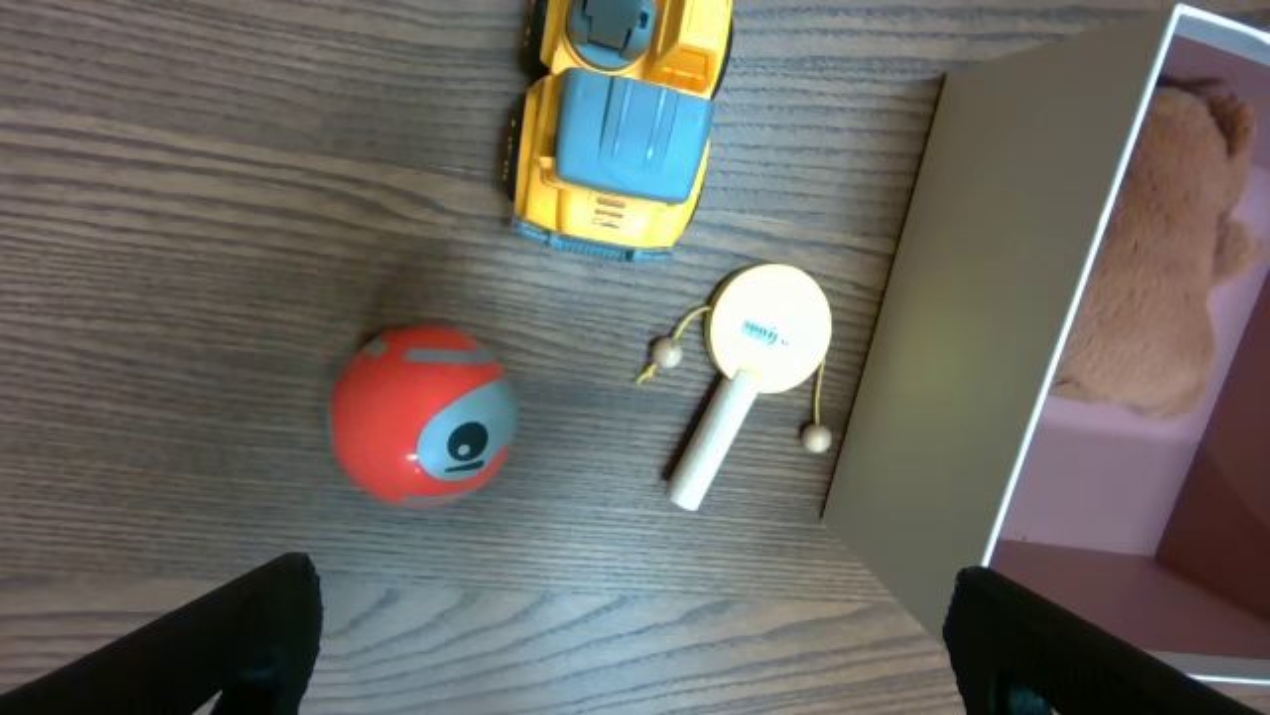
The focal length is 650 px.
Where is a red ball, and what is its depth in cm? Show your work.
Location: (421, 400)
Endpoints: (332, 416), (514, 416)
Size in pixels = 514 - 332 = 182 px
True size ≈ 5.3 cm
Distance = focal length × true size / size in pixels = 650 × 5.3 / 182 = 18.9 cm
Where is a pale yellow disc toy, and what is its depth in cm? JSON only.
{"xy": [768, 324], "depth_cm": 24.8}
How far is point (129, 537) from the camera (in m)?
0.23
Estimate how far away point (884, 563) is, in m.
0.24
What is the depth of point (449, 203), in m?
0.23
